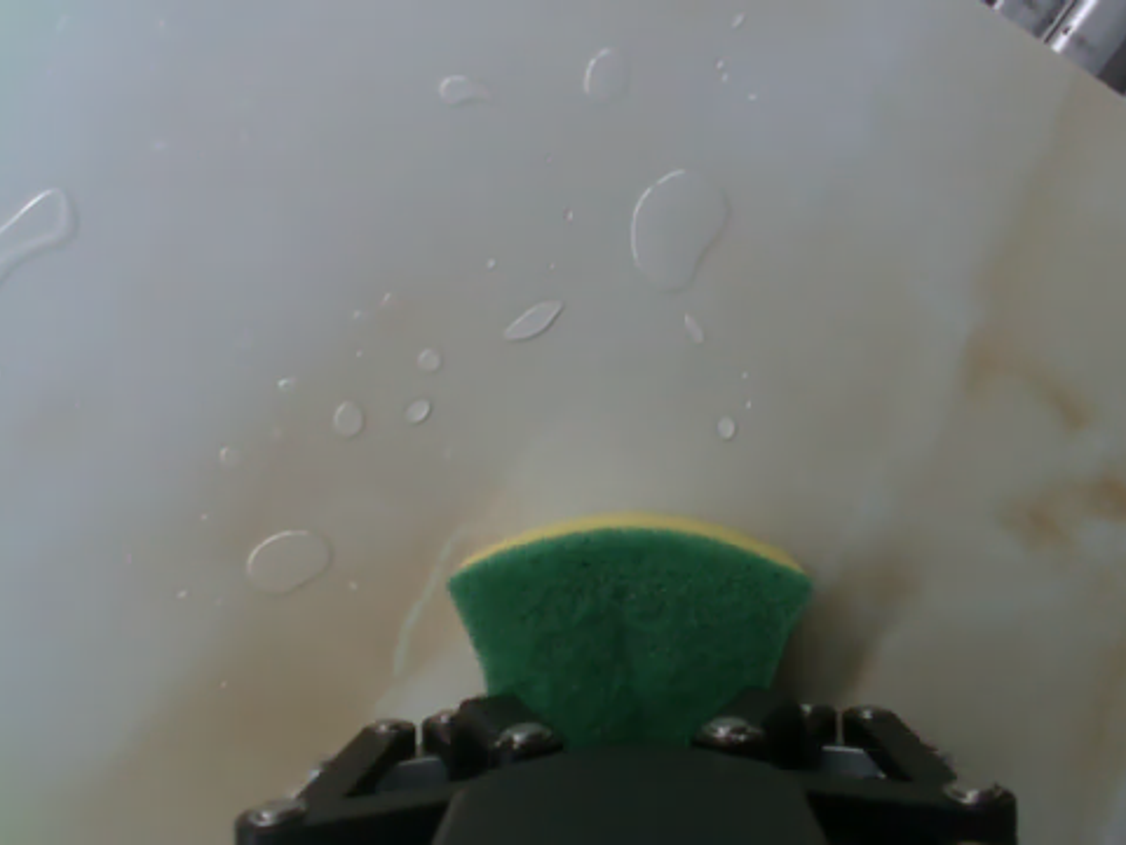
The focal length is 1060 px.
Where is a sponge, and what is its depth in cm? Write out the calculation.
Location: (629, 609)
Edge pixels: (470, 637), (793, 622)
Size in the image = sqrt((793 - 470)^2 + (637 - 622)^2) = 323 px
Actual size ≈ 5.7 cm
Depth = focal length * actual size / size in the image = 1060 * 5.7 / 323 = 18.7 cm
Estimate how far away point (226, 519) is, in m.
0.26
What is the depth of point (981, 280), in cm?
26.3
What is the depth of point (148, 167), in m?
0.26
